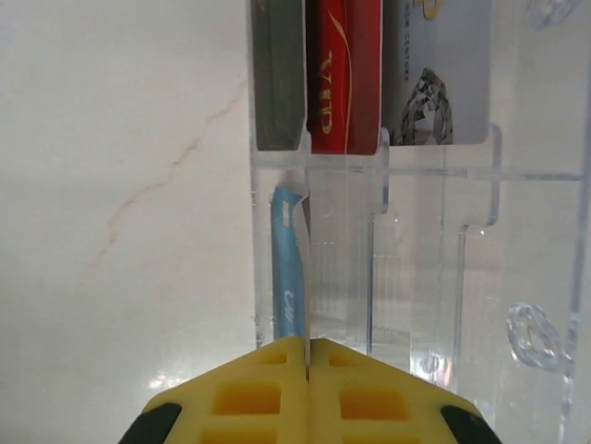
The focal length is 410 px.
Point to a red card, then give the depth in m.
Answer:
(343, 53), 0.137 m

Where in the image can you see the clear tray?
(538,179)

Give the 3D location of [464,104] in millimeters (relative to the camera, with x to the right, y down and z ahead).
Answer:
(47, -32, 112)

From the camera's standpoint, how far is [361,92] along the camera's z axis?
0.134 metres

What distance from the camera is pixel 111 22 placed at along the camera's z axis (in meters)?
0.196

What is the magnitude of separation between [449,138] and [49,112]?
192 millimetres

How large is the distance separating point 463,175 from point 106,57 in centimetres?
18.1

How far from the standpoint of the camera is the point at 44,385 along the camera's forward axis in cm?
23.6

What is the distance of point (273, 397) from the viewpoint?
0.072m

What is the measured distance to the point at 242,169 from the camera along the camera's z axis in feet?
0.668

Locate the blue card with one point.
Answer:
(287, 264)

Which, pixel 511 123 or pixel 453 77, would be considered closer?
pixel 453 77

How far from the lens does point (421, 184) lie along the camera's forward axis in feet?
0.631

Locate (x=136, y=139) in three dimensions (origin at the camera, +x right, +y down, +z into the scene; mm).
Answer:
(-79, -41, 205)

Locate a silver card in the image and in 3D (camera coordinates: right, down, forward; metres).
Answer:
[437,42], at (0.041, -0.052, 0.117)

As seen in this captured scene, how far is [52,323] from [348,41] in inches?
8.33

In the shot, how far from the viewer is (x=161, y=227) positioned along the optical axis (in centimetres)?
21.3

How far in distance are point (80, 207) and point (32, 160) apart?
3.4cm

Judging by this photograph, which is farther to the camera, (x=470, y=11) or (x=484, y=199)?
(x=484, y=199)

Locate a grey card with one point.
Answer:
[278,63]

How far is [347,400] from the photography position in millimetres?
72

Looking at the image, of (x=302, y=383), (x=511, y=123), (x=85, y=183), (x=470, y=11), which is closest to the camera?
(x=302, y=383)
